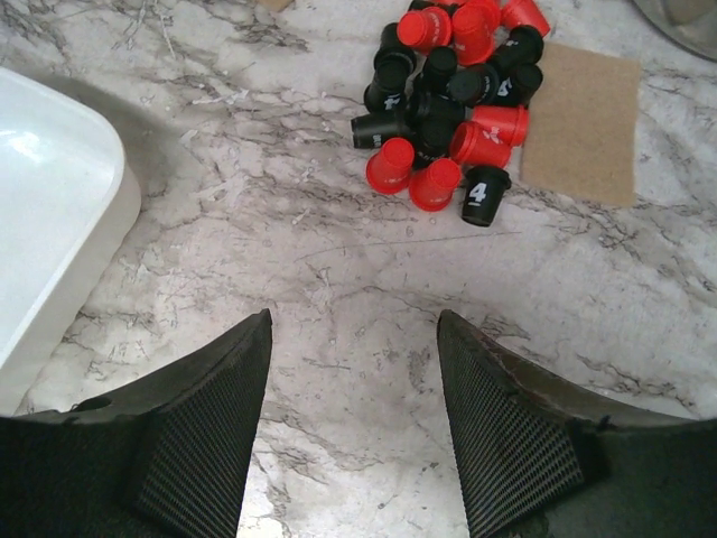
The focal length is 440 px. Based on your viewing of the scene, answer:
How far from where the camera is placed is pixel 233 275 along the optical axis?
337mm

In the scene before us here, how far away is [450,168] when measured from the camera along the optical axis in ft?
1.066

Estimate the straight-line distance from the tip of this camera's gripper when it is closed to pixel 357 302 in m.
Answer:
0.192

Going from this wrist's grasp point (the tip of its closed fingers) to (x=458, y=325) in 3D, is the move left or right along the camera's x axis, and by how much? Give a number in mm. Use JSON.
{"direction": "right", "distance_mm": 33}

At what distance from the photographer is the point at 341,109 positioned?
38.1 cm

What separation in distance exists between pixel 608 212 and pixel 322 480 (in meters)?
0.321

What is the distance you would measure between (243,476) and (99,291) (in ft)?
0.884

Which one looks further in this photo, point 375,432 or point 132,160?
point 132,160

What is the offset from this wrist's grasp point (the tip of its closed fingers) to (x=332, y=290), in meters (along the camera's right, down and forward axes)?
(-0.017, -0.003, 0.192)

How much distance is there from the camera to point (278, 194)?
1.167ft

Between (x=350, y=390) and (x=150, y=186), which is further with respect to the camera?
(x=150, y=186)

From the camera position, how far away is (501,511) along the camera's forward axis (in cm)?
8.4

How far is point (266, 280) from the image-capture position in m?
0.338

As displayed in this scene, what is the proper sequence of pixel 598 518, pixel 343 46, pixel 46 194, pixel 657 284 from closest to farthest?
pixel 598 518 → pixel 46 194 → pixel 657 284 → pixel 343 46

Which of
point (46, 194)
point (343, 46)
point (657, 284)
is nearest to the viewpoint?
point (46, 194)

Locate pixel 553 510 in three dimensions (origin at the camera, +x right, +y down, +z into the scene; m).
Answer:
(0.030, 0.037, 0.067)

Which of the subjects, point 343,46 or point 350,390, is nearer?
point 350,390

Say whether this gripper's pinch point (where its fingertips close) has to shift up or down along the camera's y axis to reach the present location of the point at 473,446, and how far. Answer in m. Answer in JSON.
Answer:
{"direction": "down", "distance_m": 0.024}

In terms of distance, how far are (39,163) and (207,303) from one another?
0.177 m

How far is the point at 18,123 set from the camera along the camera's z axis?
34.5 centimetres

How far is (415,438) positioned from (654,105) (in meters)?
0.376

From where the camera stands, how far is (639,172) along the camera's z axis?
39.1 centimetres

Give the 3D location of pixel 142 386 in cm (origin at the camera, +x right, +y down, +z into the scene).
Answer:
(-4.2, 2.2, 8.5)

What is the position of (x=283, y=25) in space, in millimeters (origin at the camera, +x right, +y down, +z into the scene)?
(-70, -223, 396)

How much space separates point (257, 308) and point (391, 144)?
0.159m

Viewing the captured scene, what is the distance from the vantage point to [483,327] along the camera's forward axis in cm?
34.5

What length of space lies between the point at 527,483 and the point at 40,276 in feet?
1.209
